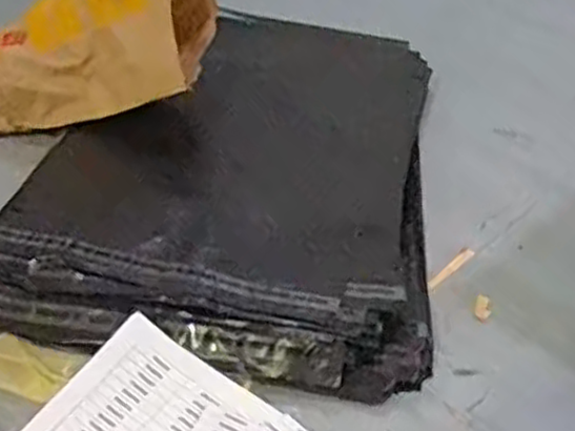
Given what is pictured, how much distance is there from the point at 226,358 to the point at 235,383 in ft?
0.07

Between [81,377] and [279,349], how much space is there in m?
0.14

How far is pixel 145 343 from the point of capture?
1.713 feet

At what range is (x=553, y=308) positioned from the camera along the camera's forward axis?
2.053ft

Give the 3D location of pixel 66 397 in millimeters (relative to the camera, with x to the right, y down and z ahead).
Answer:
(-150, 124, 497)

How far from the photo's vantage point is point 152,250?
573 mm

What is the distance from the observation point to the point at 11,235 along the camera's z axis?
23.20 inches

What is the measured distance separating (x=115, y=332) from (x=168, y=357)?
0.04 meters

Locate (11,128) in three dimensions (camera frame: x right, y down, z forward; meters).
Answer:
(-0.266, -0.080, 0.739)

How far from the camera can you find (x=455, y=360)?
57.0 cm

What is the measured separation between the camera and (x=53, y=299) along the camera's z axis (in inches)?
21.85

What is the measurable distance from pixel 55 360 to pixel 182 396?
9.7 cm

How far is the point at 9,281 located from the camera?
1.851 ft

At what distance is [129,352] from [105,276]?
72 mm

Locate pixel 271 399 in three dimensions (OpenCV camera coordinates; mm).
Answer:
(-11, 130, 515)

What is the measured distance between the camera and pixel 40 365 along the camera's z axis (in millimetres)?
517

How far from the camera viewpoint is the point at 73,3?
702 millimetres

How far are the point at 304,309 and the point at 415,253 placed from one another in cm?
14.8
